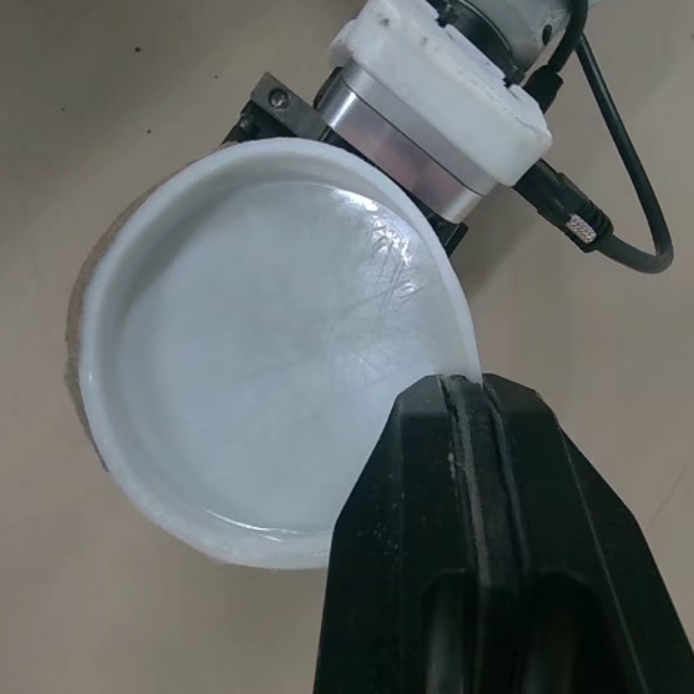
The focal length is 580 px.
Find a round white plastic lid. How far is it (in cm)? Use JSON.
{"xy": [278, 290], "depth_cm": 10.4}
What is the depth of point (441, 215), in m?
0.123
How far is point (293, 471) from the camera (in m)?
0.106
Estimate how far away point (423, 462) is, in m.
0.068
